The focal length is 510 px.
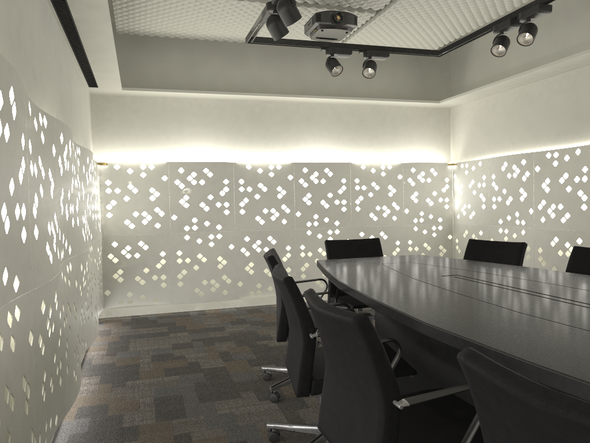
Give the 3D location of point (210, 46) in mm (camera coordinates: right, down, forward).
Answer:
(-804, -1666, 4867)

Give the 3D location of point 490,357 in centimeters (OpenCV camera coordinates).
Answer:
(48, 34, 127)

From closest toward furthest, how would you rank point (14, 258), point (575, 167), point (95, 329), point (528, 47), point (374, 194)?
point (14, 258), point (95, 329), point (575, 167), point (528, 47), point (374, 194)

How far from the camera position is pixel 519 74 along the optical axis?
13.8 ft

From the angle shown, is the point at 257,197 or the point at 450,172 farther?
the point at 450,172

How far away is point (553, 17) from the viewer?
420 centimetres

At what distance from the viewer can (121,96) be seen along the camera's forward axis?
183 inches

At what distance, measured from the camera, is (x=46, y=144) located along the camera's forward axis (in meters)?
2.05

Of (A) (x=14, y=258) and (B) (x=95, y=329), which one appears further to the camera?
(B) (x=95, y=329)

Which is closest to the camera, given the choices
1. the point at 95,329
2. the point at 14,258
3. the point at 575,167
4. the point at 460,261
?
the point at 14,258

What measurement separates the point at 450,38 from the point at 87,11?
3.29 meters

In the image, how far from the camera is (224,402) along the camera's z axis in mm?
2642

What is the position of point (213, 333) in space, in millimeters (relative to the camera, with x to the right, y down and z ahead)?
(-643, 884, 4030)

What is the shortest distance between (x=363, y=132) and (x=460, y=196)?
1231 millimetres

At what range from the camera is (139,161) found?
185 inches

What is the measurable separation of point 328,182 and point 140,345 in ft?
7.78

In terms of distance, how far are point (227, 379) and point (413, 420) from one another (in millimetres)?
1698

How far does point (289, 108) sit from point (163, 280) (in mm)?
2064

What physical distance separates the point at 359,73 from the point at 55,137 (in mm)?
3744

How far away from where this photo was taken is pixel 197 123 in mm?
4853

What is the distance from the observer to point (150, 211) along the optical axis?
15.1 ft

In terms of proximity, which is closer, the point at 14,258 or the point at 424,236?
the point at 14,258

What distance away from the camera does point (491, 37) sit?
4.95 meters
